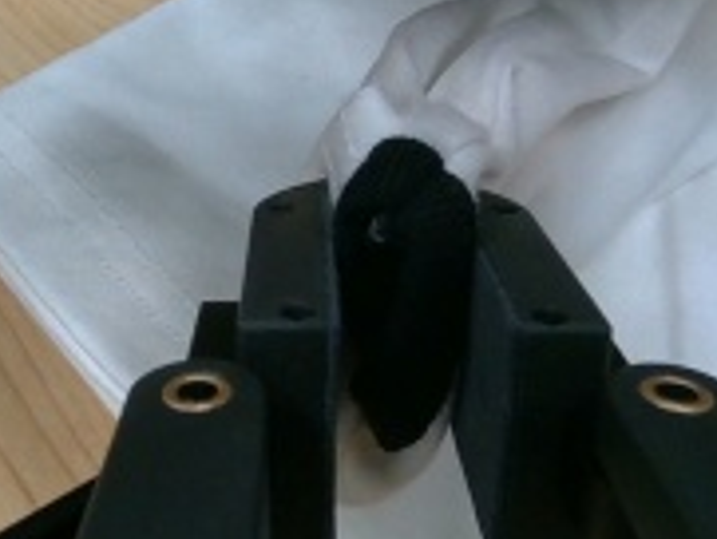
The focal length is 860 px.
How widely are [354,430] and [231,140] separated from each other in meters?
0.119

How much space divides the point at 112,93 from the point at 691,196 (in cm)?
13.8

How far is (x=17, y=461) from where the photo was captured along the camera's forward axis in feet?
0.517

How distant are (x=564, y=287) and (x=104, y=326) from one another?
11.6cm

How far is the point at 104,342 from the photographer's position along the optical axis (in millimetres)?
170

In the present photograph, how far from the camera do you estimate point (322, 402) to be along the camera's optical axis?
0.075 m

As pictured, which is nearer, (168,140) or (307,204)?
(307,204)

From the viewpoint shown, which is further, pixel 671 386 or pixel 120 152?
pixel 120 152

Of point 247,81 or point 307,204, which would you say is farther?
point 247,81

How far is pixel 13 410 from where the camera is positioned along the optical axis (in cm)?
16.5

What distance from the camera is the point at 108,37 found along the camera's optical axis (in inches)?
8.89

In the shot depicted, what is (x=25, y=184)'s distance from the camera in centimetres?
19.8

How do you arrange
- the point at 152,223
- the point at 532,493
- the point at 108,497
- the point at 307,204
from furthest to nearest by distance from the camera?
1. the point at 152,223
2. the point at 307,204
3. the point at 532,493
4. the point at 108,497

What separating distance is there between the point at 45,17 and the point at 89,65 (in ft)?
0.122

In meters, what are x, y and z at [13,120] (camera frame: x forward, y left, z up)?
(0.212, 0.088, 0.038)

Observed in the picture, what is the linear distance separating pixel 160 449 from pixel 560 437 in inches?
1.37

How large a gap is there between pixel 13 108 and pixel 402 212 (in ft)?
0.521

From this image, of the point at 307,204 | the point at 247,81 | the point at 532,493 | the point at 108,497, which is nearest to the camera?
the point at 108,497

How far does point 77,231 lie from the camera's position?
0.188 metres

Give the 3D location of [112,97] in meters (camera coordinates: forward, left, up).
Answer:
(0.213, 0.063, 0.044)

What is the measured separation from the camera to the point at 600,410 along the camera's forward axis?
74 millimetres

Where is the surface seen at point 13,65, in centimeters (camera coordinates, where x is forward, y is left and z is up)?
(23.1, 9.7, 5.7)

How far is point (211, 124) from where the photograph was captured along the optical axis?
205mm
